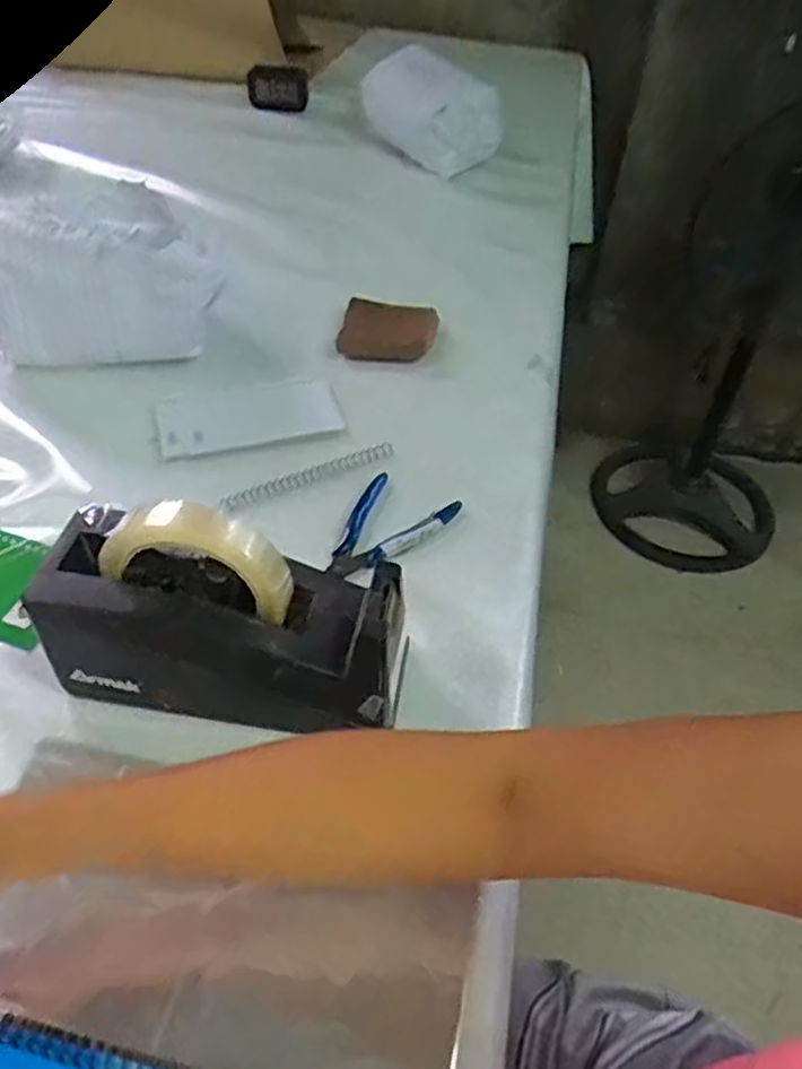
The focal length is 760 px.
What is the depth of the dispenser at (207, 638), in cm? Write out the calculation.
Endpoints: (24, 591), (396, 656)
True size ≈ 21.2 cm
Size in pixels = √((396 − 24)² + (656 − 591)²) = 378 px
Distance = focal length × true size / size in pixels = 760 × 21.2 / 378 = 42.6 cm
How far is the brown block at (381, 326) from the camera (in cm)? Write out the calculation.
Endpoints: (339, 328), (435, 341)
True size ≈ 9.3 cm
Size in pixels = √((435 − 339)² + (341 − 328)²) = 97 px
Distance = focal length × true size / size in pixels = 760 × 9.3 / 97 = 72.9 cm
